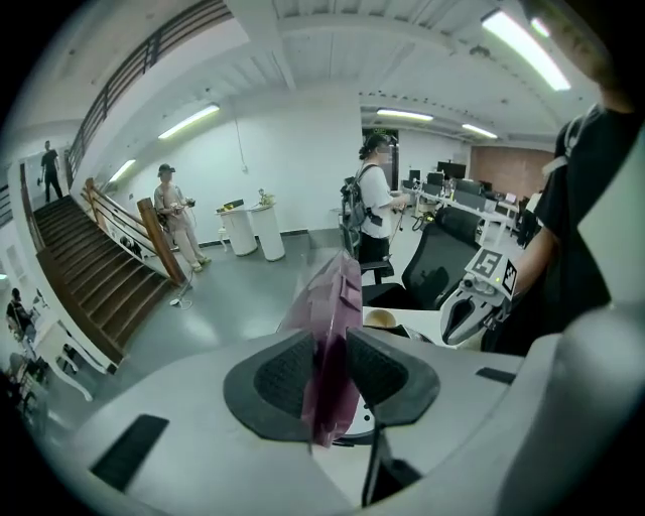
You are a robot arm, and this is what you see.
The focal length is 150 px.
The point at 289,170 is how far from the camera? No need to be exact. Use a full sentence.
The z-distance from the camera to the point at 289,170 is 2.2 meters.
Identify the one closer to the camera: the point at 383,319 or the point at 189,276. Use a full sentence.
Out of the point at 383,319 and the point at 189,276, closest to the camera is the point at 383,319.
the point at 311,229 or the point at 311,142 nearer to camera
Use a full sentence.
Between the point at 311,229 and the point at 311,142, the one more in the foreground is the point at 311,142.
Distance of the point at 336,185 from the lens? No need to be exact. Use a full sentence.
Along the camera's viewing axis, the point at 336,185 is 2.4 meters out.
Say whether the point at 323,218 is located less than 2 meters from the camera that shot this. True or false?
false
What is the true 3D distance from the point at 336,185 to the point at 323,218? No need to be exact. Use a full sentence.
The point at 323,218 lies at a distance from the point at 336,185 of about 0.6 meters.
